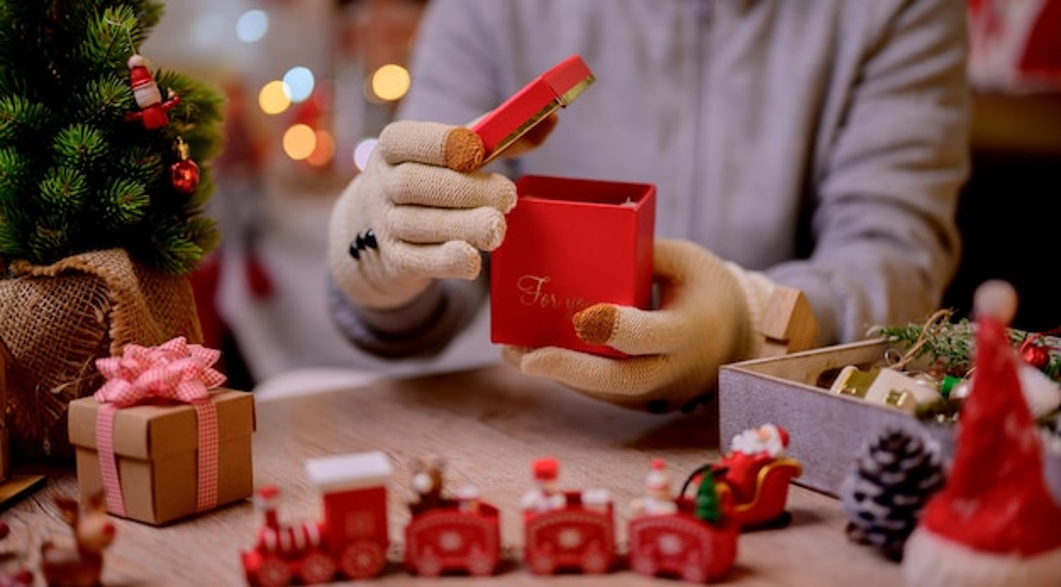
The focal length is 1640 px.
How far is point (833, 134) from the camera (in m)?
1.28
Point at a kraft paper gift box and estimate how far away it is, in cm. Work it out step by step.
Location: (165, 453)
Edges: (77, 458), (249, 450)
Span in pixels = √((249 − 77)² + (458 − 450)²) = 172 px
Real span ≈ 9.0 cm
Distance = focal length × real span ÷ span in pixels = 1640 × 9.0 ÷ 172 = 85.8 cm
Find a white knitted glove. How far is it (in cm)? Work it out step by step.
Location: (663, 335)
Edges: (524, 372), (772, 287)
Span in pixels = √((772 − 524)² + (372 − 287)²) = 262 px
Real span ≈ 15.9 cm
Distance = focal length × real span ÷ span in pixels = 1640 × 15.9 ÷ 262 = 99.5 cm
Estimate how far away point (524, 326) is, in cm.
96.9
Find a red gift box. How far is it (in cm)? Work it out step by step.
Location: (570, 258)
Edges: (494, 341), (639, 184)
Span in pixels = √((639 − 494)² + (341 − 184)²) = 214 px
Real span ≈ 12.4 cm
Distance = focal length × real span ÷ span in pixels = 1640 × 12.4 ÷ 214 = 95.0 cm
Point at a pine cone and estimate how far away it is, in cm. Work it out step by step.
Location: (890, 489)
Edges: (866, 543), (912, 436)
Span in pixels = √((912 − 866)² + (543 − 436)²) = 116 px
Real span ≈ 5.6 cm
Distance = focal length × real span ÷ span in pixels = 1640 × 5.6 ÷ 116 = 79.2 cm
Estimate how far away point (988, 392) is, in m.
0.74
